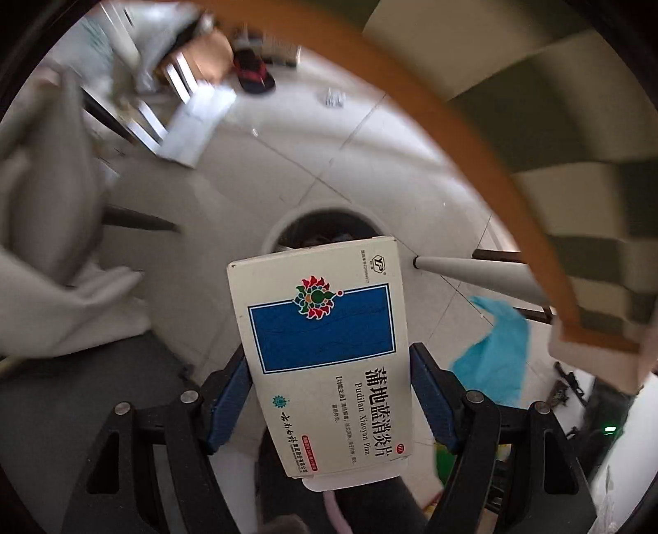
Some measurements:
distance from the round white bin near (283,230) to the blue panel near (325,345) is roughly 0.317 m
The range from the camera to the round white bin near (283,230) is 0.397 m.
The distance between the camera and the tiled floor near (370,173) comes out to 0.677 m.
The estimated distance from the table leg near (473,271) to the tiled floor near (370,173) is 0.391 m.
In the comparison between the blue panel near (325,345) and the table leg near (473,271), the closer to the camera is the blue panel.
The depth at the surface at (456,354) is 0.839 m.
